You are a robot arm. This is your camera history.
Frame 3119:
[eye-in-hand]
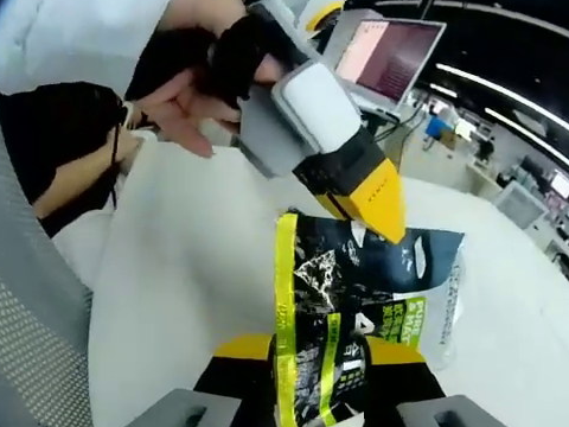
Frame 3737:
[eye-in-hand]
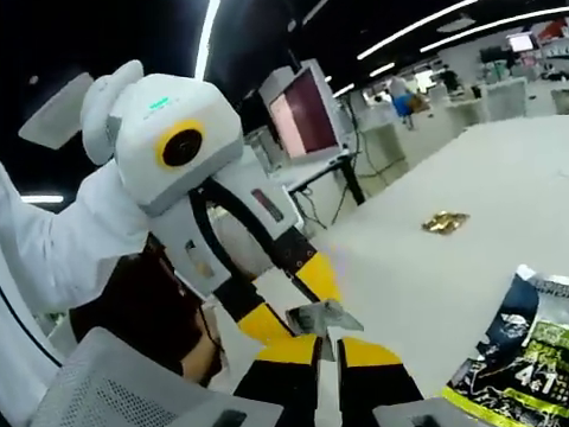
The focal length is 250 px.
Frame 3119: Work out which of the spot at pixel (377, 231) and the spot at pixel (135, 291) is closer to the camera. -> the spot at pixel (377, 231)
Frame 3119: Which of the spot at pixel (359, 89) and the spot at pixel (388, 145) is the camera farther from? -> the spot at pixel (388, 145)
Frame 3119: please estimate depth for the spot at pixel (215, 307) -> ~157 mm
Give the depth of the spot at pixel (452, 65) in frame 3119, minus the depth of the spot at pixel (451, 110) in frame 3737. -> 1404 mm
